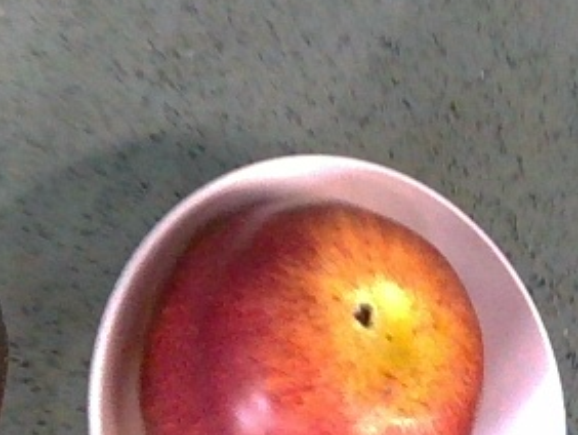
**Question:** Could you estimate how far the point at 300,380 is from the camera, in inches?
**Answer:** About 6.1 inches.

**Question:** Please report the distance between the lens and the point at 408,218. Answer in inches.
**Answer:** About 8.6 inches.

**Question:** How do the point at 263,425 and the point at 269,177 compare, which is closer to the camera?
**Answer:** The point at 263,425.

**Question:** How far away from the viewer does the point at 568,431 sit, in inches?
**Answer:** About 10.1 inches.

